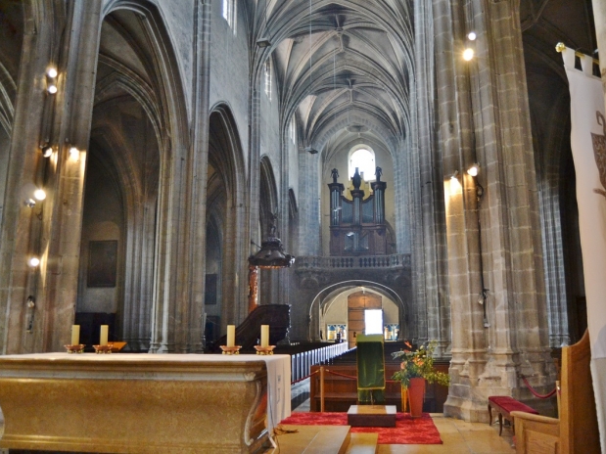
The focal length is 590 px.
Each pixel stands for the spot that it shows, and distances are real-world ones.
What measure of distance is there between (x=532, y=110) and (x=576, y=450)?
18203mm

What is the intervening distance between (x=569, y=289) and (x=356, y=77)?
16029 millimetres

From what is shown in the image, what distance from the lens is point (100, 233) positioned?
22814mm

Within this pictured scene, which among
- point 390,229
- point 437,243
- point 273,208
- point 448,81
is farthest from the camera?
point 390,229

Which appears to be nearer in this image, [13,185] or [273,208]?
[13,185]

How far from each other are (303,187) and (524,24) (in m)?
18.4

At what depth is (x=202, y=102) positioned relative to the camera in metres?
16.1

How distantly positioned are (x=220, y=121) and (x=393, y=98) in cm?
1248

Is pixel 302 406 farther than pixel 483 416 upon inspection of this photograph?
Yes

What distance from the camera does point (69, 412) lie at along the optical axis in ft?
15.3

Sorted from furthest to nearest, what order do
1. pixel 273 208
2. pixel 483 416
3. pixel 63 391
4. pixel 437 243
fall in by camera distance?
1. pixel 273 208
2. pixel 437 243
3. pixel 483 416
4. pixel 63 391

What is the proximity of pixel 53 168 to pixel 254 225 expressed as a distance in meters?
12.4

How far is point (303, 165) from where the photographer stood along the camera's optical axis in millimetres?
33172

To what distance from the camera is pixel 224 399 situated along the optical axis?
4.37m

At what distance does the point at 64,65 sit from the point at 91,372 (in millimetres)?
6725

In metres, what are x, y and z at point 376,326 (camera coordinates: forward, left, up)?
(36.06, -4.53, -6.13)

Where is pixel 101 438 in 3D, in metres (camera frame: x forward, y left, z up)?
(4.56, 1.55, -1.63)

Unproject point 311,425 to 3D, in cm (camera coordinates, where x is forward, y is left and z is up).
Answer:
(711, -11, -240)

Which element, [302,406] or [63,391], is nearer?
[63,391]

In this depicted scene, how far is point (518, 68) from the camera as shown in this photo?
980cm

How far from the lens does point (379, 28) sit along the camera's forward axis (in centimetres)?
2477

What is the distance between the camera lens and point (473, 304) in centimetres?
921

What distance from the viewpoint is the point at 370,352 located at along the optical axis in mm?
8200
